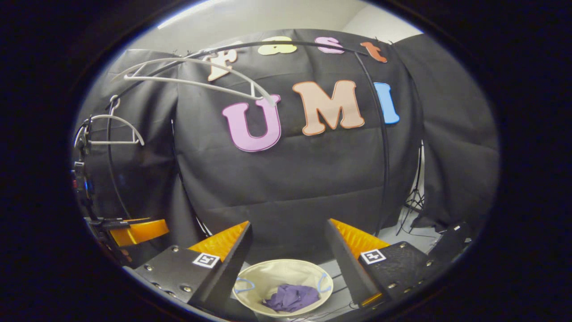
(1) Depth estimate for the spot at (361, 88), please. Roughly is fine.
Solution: 60 centimetres
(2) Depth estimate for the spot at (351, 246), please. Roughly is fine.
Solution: 8 centimetres
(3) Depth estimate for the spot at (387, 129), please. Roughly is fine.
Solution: 64 centimetres
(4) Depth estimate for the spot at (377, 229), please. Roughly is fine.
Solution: 46 centimetres
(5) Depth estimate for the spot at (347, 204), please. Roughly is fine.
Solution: 73 centimetres
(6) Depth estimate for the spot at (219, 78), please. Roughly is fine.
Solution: 60 centimetres
